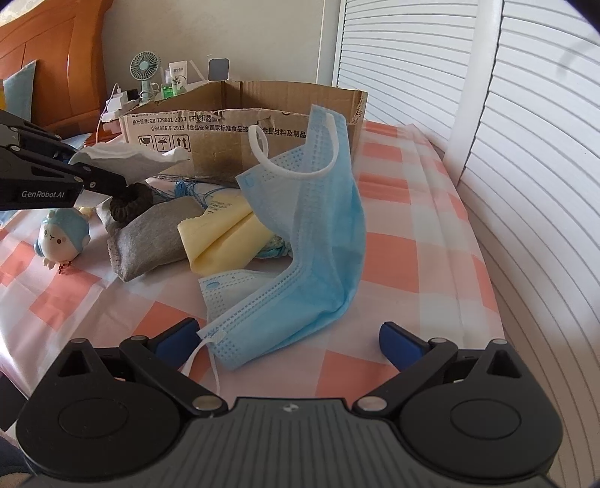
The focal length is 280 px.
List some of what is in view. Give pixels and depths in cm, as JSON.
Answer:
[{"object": "blue mask", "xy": [311, 240], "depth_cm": 13.4}]

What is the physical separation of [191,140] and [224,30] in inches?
34.85

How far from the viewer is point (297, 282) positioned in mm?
152

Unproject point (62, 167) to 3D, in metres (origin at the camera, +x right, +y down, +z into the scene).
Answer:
(-0.140, -0.056, 0.123)

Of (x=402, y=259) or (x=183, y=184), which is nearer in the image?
(x=402, y=259)

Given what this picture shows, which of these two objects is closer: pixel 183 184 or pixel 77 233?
pixel 77 233

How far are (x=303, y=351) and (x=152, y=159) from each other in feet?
0.58

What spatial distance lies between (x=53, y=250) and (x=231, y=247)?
0.14m

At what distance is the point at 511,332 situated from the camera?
0.884 ft

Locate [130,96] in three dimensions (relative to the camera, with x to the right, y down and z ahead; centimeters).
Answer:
(-56.5, -57.0, 75.0)

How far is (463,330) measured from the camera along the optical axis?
6.02 inches

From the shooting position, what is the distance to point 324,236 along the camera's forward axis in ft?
0.43

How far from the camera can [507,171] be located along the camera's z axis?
0.858 feet

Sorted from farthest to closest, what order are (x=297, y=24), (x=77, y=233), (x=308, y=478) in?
(x=297, y=24), (x=77, y=233), (x=308, y=478)

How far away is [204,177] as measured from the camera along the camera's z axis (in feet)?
0.88

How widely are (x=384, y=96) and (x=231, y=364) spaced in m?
0.71

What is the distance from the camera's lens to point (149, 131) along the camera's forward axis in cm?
24.4

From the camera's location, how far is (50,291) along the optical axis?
0.16m
